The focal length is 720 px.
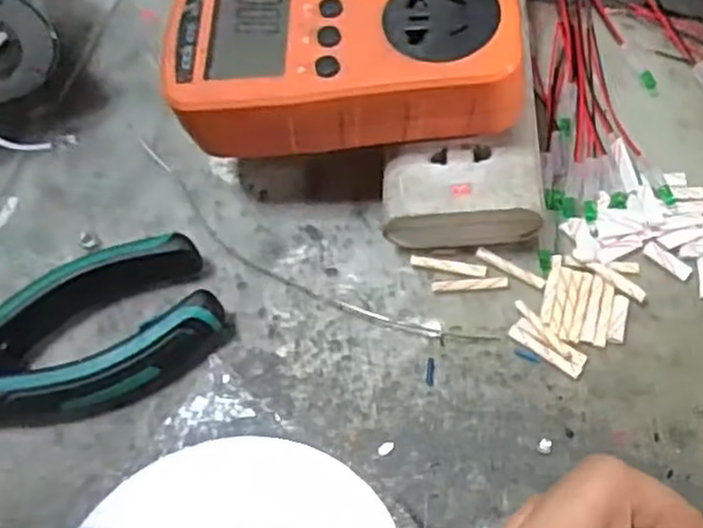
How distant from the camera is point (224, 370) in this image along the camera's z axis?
276 millimetres

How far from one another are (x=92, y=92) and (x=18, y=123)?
32 millimetres

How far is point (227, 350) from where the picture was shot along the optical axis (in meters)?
0.289

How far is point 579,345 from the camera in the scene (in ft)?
0.873

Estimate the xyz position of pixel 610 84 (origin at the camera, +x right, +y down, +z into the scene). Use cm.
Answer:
(12.0, -8.3, 32.4)

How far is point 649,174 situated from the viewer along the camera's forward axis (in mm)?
292

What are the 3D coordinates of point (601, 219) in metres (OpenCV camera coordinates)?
(0.104, -0.019, 0.288)

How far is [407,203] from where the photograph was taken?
0.280 meters

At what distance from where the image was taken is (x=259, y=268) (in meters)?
0.306

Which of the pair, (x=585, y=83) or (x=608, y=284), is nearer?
(x=608, y=284)

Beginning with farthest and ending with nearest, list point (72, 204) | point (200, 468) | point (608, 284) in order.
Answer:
1. point (72, 204)
2. point (608, 284)
3. point (200, 468)

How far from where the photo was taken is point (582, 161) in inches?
11.90

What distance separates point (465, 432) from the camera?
259 millimetres

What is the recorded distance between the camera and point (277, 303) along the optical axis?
297mm

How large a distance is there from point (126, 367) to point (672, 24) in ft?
0.919

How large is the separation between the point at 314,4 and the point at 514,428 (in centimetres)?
17.2

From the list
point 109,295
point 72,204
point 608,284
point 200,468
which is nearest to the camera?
point 200,468

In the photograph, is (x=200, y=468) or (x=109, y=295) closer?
(x=200, y=468)

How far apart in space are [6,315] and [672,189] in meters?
0.259

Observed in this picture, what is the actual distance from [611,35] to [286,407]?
22.6 cm

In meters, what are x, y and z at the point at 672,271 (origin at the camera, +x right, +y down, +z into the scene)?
(0.130, 0.002, 0.275)

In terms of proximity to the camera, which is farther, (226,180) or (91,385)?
(226,180)

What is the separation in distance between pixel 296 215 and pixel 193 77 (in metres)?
0.065
